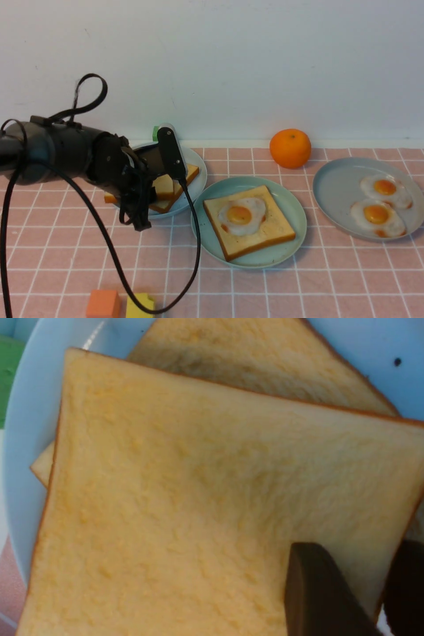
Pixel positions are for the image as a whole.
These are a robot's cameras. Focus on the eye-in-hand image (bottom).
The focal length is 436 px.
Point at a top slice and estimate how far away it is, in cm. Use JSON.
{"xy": [212, 490], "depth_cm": 12.5}
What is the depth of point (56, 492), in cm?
14.4
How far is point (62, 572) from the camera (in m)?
0.144
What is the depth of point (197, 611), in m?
0.127
